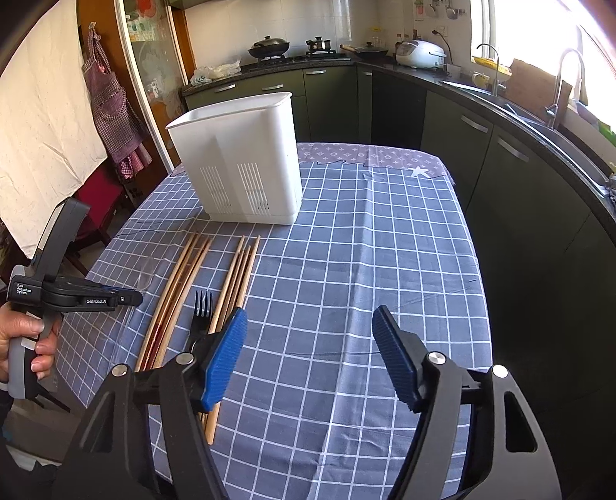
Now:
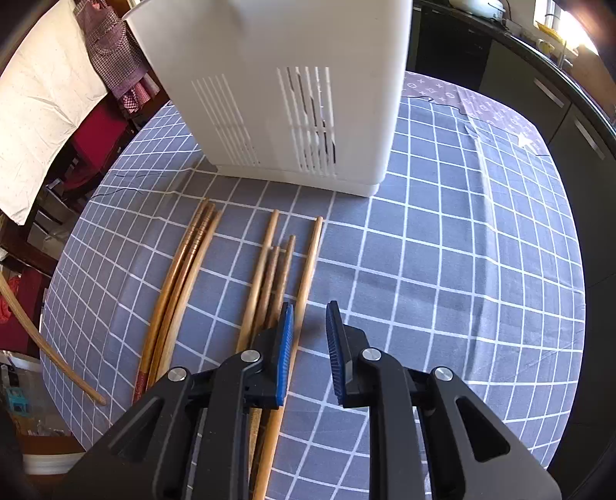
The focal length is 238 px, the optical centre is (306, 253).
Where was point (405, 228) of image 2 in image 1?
[310, 236]
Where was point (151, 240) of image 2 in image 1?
[169, 256]
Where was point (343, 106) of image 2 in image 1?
[265, 178]
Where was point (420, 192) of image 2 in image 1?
[322, 218]
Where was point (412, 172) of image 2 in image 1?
[318, 209]
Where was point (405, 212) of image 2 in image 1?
[311, 229]
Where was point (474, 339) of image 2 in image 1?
[353, 284]
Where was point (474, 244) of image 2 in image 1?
[354, 238]
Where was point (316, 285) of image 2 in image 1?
[260, 267]
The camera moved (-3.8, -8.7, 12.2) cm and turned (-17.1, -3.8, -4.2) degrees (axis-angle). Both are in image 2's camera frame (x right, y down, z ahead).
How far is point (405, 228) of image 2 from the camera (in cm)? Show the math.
Match in image 1: (310, 236)
Lens distortion: too large to triangulate
Depth by eye: about 14.7 cm
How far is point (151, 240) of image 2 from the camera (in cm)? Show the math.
Match in image 1: (169, 256)
Lens distortion: too large to triangulate
Depth by eye: about 17.2 cm
